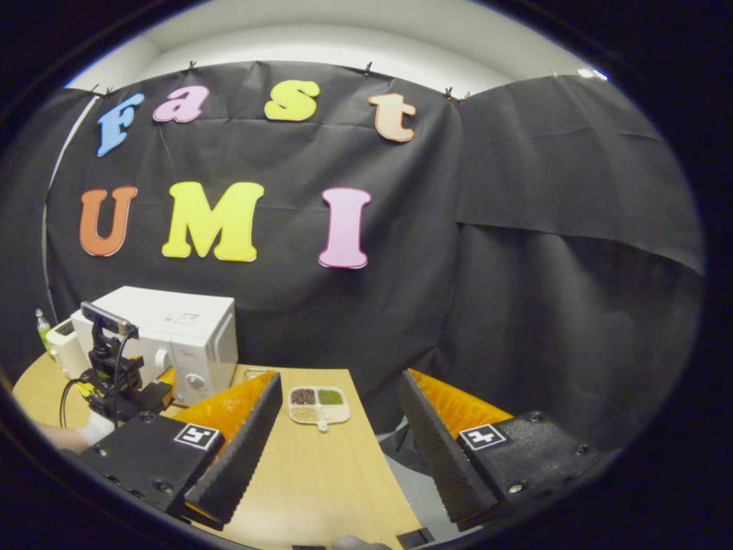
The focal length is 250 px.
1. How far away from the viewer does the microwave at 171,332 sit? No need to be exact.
~380 mm.
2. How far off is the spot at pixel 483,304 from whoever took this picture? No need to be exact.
~758 mm.
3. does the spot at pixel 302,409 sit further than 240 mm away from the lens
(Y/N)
Y.
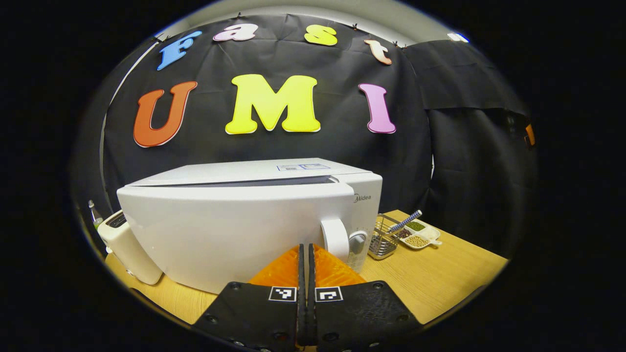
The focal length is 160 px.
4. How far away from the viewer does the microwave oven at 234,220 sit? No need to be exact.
~132 mm.
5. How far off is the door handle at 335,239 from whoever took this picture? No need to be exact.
~136 mm.
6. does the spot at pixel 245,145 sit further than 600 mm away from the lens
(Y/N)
N.
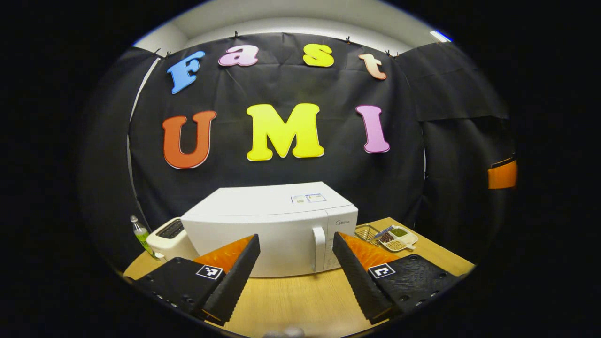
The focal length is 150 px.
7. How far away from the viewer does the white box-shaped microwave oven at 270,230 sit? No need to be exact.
~269 mm.
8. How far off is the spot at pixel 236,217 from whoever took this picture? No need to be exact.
~266 mm.
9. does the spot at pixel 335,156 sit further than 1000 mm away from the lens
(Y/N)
N.
